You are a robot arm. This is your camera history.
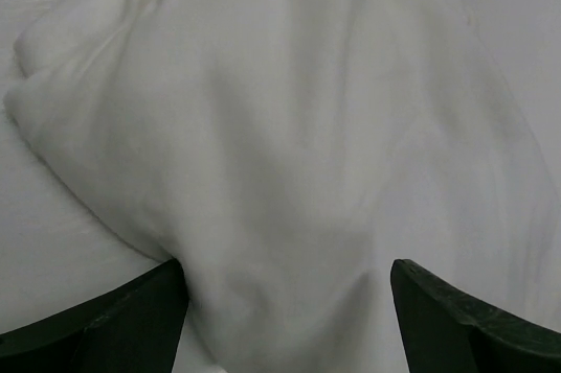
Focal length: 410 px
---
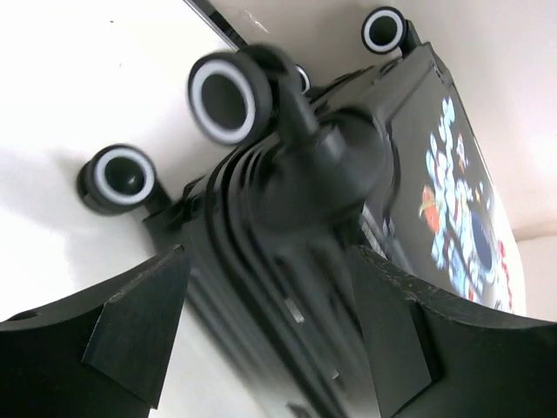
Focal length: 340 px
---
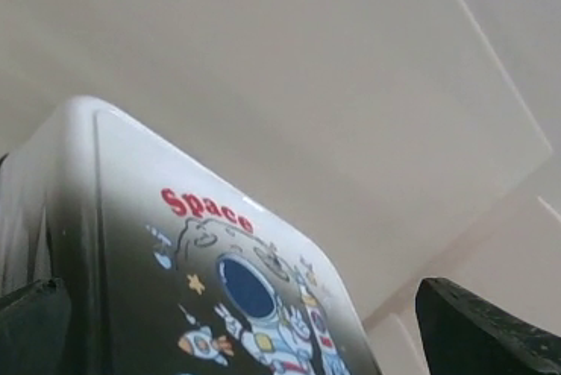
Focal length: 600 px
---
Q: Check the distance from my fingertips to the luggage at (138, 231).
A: 291 mm away.
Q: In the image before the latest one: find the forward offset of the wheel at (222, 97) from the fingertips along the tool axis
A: 88 mm forward.
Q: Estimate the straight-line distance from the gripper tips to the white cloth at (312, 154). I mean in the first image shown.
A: 43 mm.
